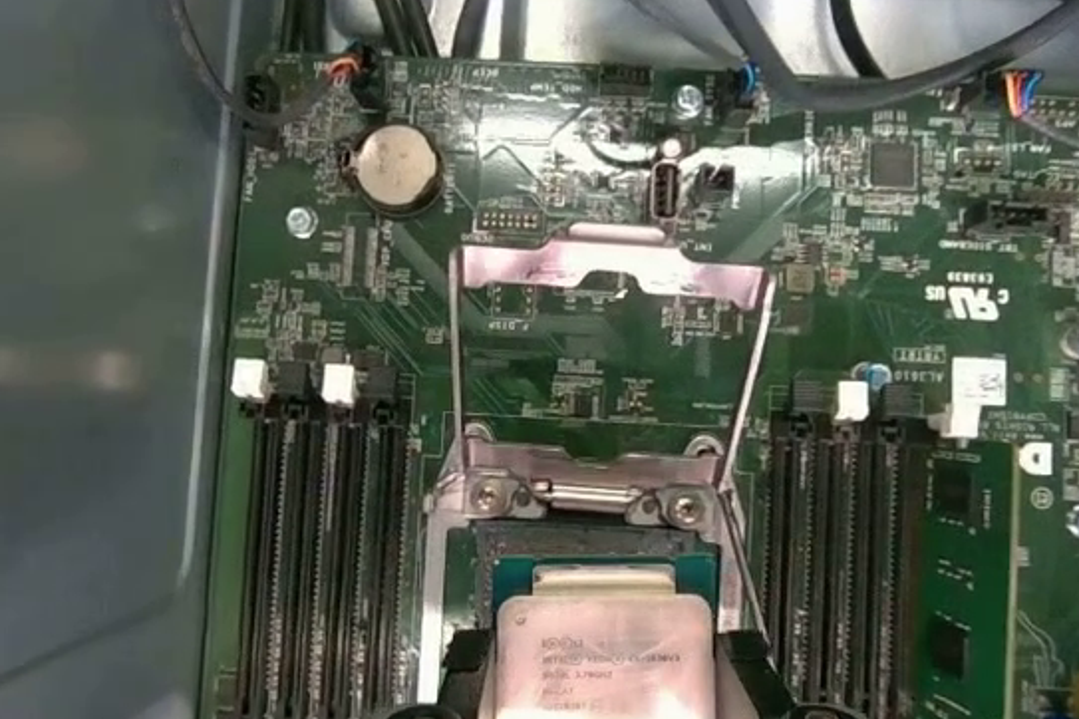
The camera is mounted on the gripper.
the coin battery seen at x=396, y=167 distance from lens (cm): 19.1
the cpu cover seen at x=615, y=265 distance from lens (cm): 14.7
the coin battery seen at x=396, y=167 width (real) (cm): 2.2
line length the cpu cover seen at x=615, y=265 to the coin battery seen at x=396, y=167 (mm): 72
